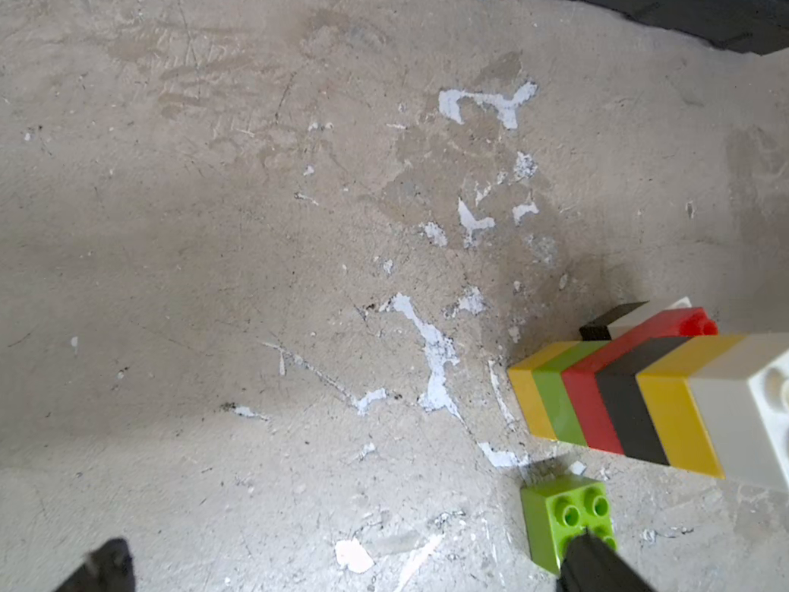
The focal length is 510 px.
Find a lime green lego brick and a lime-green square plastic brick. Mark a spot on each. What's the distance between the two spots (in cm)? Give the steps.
Lime green lego brick: at (549, 371), depth ≈ 21.5 cm
Lime-green square plastic brick: at (564, 504), depth ≈ 22.0 cm
Gap in the image plane ≈ 5.5 cm
Depth gap = 22.0 - 21.5 = 0.5 cm
Total distance = √(gap in the image plane² + depth gap²) = √(5.5² + 0.5²) = 5.5 cm
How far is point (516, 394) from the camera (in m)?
0.24
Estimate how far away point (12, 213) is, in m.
0.19
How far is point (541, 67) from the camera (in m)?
0.28
